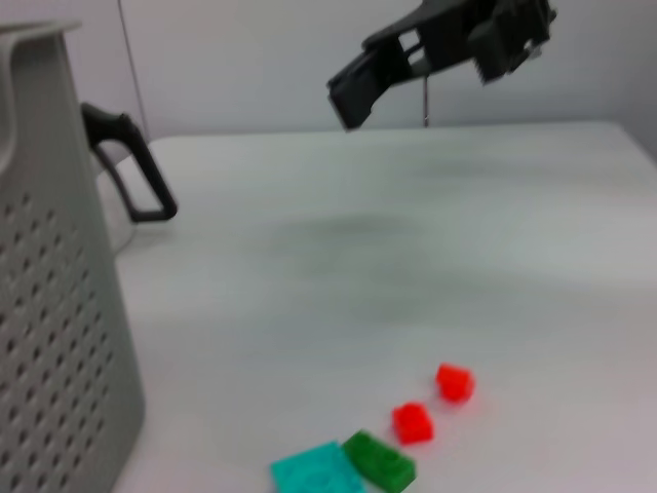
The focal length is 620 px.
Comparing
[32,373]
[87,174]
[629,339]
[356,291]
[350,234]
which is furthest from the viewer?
[350,234]

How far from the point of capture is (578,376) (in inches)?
12.72

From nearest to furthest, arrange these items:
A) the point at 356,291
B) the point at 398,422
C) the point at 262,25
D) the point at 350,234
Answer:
1. the point at 398,422
2. the point at 356,291
3. the point at 350,234
4. the point at 262,25

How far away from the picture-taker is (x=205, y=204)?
590 mm

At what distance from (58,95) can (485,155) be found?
1.626 ft

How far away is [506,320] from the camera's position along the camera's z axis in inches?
14.71

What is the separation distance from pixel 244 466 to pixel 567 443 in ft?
0.478

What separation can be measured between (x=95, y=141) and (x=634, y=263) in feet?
1.293

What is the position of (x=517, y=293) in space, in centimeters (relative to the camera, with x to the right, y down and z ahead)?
(12.5, 2.7, 40.1)

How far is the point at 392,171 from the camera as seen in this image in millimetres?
631

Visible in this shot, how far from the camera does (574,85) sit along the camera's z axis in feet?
2.376

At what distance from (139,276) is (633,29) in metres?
0.584

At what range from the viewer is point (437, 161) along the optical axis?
645 millimetres

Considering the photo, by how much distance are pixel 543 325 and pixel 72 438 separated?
0.849 ft

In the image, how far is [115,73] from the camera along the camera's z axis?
80.4 cm

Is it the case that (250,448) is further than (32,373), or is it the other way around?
(250,448)

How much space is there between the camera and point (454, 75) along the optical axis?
2.458ft

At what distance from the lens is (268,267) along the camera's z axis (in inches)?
18.23

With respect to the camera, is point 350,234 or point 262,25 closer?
point 350,234

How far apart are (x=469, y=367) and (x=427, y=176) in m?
0.305

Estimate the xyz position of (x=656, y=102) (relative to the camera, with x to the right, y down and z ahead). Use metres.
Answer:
(0.377, -0.168, 0.713)

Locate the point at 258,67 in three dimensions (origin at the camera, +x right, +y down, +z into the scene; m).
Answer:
(-0.081, -0.232, 0.795)

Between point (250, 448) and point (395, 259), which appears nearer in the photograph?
point (250, 448)
